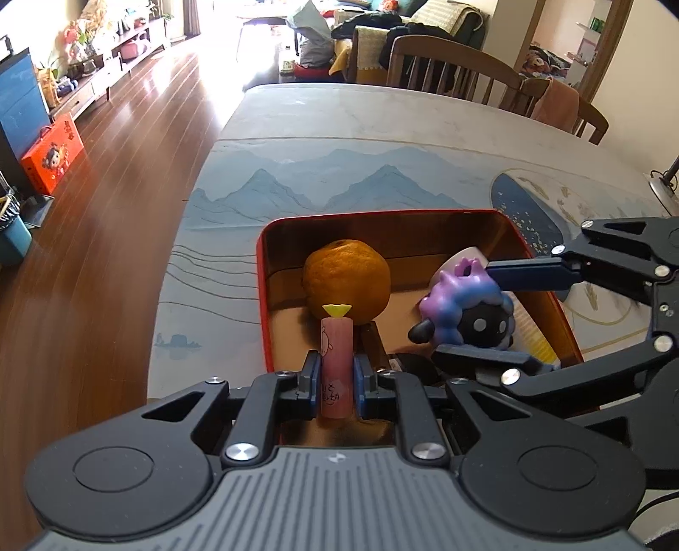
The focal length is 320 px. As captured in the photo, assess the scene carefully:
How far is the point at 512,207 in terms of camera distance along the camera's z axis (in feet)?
1.059

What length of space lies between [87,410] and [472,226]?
117.8 cm

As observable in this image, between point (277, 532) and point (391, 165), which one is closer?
point (277, 532)

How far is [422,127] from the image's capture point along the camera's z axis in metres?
0.397

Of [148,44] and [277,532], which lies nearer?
[277,532]

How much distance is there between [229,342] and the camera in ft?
0.672

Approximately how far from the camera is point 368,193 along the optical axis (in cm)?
30.2

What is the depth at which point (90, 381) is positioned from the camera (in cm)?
81.9

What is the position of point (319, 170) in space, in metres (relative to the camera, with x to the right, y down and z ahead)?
(-0.016, -0.116, 0.314)

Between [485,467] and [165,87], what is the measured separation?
3.083 metres

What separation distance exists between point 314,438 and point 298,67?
100.02 inches

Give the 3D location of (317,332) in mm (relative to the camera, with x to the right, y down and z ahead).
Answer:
(-12, 33, 215)

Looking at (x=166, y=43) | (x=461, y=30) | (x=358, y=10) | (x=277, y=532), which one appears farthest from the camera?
(x=166, y=43)

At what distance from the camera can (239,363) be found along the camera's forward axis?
0.649ft

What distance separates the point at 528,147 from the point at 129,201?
1.609 meters

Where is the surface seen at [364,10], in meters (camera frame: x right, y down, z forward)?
(0.229, -2.141, 1.809)

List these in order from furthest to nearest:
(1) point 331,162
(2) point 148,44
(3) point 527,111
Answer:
(2) point 148,44 > (3) point 527,111 > (1) point 331,162

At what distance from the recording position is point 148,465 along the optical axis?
4.9cm

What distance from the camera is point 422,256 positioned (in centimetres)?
24.4

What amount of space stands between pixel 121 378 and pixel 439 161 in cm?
108.8

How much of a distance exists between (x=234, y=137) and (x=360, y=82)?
1686mm

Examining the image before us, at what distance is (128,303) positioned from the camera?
101.3 centimetres

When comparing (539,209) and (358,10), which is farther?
(358,10)
